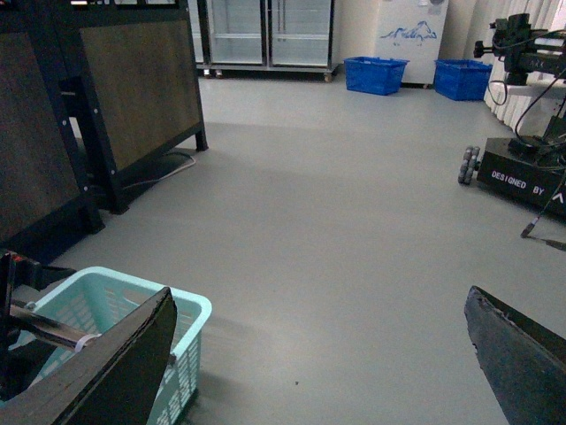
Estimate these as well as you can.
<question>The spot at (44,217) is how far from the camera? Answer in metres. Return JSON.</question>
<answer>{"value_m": 0.953}</answer>
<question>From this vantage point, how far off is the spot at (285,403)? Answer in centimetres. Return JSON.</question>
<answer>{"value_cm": 64.0}</answer>
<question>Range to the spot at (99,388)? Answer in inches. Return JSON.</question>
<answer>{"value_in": 2.6}</answer>
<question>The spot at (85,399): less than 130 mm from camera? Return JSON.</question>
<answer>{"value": true}</answer>
